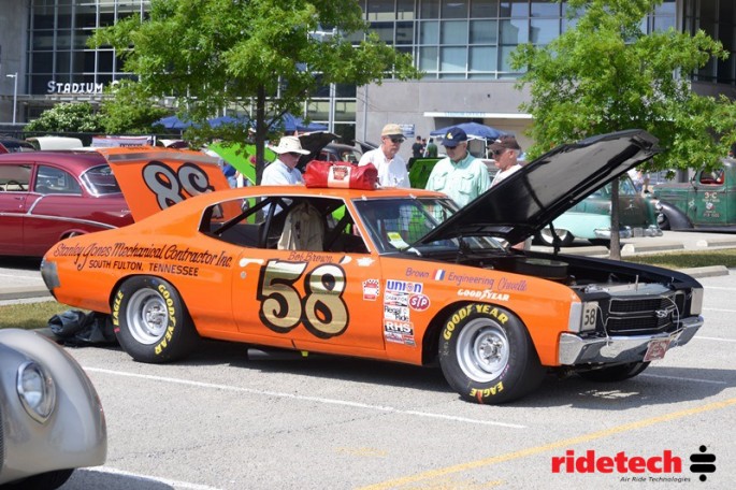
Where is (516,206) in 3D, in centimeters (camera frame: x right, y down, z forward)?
(108, -28, 889)

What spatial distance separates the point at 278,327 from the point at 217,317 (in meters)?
0.56

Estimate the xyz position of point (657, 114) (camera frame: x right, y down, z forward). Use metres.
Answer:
(4.56, -2.06, 19.33)

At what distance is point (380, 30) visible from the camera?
52844 mm

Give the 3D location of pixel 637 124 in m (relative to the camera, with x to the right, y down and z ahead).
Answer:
(4.23, -1.90, 19.19)

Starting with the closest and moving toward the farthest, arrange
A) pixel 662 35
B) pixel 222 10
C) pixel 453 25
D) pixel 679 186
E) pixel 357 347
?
pixel 357 347 < pixel 222 10 < pixel 662 35 < pixel 679 186 < pixel 453 25

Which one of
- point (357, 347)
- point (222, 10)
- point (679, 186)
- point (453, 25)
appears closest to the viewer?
point (357, 347)

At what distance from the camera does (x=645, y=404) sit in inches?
331

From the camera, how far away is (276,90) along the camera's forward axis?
17.2 metres

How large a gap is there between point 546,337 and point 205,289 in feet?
9.11

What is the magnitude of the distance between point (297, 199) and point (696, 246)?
1751 centimetres

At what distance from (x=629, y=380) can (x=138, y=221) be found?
4201 millimetres

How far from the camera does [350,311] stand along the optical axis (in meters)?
8.62

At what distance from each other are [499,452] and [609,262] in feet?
9.69

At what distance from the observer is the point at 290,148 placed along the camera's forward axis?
1289 centimetres

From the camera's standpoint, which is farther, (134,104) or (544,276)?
(134,104)

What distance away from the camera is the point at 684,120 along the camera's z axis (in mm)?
19203

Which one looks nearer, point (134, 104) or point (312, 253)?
point (312, 253)

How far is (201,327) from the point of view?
9.41m

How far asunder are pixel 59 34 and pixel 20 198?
4780cm

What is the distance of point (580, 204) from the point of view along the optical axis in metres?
24.6

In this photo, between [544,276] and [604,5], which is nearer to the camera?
[544,276]

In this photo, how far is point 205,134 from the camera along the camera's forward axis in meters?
17.6
